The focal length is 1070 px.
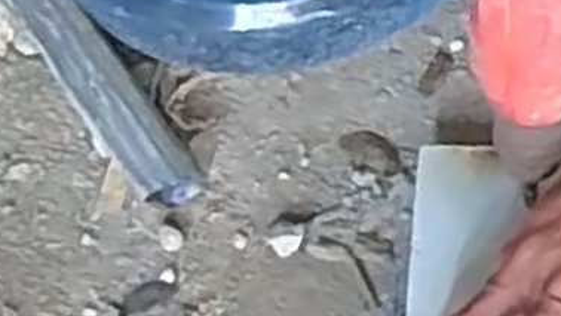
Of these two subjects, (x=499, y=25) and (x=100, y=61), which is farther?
(x=100, y=61)

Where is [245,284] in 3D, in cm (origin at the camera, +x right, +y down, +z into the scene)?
(-1.8, 6.3, 53.8)

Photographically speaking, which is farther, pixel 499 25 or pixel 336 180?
pixel 336 180

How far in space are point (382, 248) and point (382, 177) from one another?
1.66 inches

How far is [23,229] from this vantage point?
1.857ft

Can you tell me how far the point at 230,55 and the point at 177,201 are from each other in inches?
3.19

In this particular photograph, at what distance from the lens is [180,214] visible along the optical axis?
1.838ft

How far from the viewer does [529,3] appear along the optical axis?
38.1 cm

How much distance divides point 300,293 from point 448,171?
9.5 cm

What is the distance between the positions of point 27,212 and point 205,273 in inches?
4.17

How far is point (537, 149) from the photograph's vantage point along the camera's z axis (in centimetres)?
46.7

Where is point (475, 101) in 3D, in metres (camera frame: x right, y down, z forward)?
(0.106, -0.031, 0.592)

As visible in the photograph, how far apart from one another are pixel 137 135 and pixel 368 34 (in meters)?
0.13

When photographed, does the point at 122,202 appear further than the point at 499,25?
Yes

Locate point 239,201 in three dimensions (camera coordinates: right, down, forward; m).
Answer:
(-0.022, 0.023, 0.563)

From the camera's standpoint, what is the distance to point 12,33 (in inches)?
24.82

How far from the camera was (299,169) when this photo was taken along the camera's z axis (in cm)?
57.4

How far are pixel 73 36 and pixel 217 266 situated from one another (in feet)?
0.51

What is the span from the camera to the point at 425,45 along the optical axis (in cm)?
61.3

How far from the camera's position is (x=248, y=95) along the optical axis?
0.60 m

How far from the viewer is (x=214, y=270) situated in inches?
21.38
